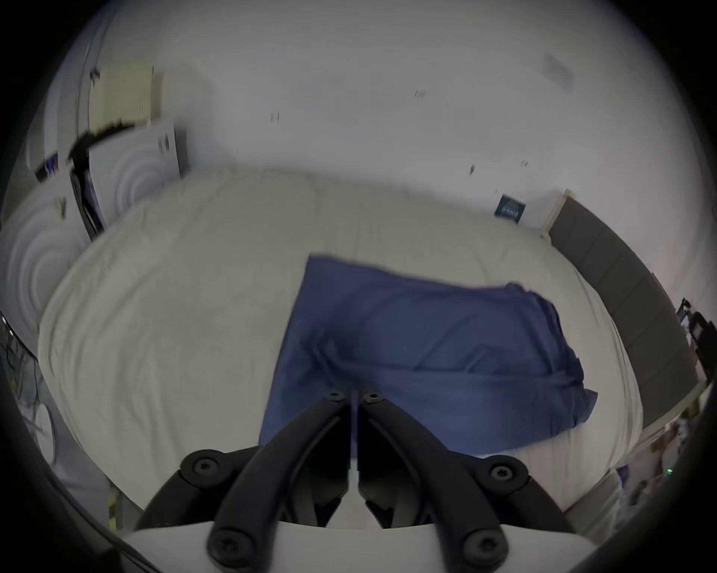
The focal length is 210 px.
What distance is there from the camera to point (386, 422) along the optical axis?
6.9 centimetres

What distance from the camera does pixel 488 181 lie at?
863mm

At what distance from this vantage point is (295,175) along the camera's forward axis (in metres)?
0.786

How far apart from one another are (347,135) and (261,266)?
79.7 cm

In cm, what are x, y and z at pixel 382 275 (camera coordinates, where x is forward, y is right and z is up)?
(40.2, 4.5, 2.3)

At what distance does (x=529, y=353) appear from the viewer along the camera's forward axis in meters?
0.328

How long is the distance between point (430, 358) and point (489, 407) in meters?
0.128

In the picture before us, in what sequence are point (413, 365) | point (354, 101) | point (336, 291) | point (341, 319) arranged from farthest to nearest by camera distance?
1. point (354, 101)
2. point (336, 291)
3. point (341, 319)
4. point (413, 365)

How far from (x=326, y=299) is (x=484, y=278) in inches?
15.21

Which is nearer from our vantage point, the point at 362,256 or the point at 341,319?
the point at 341,319

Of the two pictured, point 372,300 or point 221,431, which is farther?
point 372,300

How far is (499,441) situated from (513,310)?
0.918ft

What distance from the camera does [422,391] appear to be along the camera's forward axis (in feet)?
0.862

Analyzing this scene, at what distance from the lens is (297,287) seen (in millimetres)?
351

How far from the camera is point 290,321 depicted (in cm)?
30.5

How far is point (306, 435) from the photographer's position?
60 millimetres

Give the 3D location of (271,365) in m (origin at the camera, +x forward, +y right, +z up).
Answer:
(0.254, -0.116, -0.103)

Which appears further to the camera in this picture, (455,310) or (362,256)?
(362,256)

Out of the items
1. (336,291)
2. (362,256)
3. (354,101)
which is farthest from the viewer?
(354,101)

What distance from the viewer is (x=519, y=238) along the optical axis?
74.7cm

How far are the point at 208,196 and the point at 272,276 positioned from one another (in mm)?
506

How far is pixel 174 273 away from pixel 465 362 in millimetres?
559

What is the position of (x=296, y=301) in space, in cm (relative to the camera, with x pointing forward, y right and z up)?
(33.0, -9.9, -2.2)
